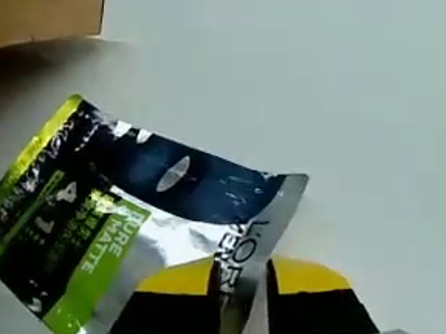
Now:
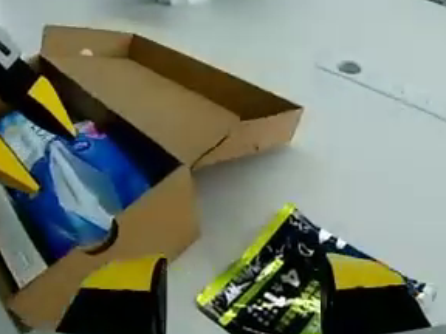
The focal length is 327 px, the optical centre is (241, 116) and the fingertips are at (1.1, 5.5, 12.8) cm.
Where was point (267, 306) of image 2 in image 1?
[33, 236]
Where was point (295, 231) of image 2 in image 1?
[81, 130]
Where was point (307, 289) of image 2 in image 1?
[84, 206]
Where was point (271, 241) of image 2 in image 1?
[50, 148]
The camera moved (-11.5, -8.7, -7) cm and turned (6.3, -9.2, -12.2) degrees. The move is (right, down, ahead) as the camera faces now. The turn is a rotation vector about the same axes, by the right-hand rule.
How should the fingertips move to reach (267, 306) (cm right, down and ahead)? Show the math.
In image 1: (33, 236)
Lens distortion: too large to triangulate
Depth by eye ≈ 21.4 cm
Right of the camera ≈ 1.9 cm
Down from the camera ≈ 14.2 cm
From the fingertips = (right, down, depth) − fingertips = (1.9, 14.2, 21.4) − (1.1, 5.5, 12.8) = (0.8, 8.7, 8.6) cm
Would closing now pinch that exact spot? no
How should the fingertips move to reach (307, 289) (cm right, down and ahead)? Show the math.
In image 1: (84, 206)
Lens distortion: too large to triangulate
Depth by eye ≈ 22.4 cm
Right of the camera ≈ 5.1 cm
Down from the camera ≈ 13.4 cm
From the fingertips = (right, down, depth) − fingertips = (5.1, 13.4, 22.4) − (1.1, 5.5, 12.8) = (4.0, 7.9, 9.6) cm
Would closing now pinch that exact spot? no
